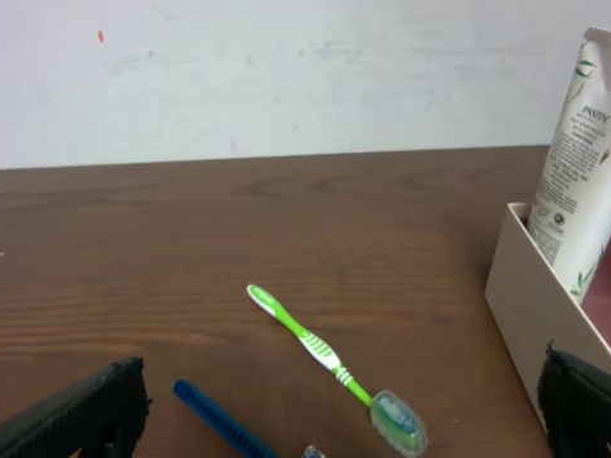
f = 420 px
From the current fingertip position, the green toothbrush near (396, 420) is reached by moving 3.6cm right, 13.1cm down and 9.4cm forward.
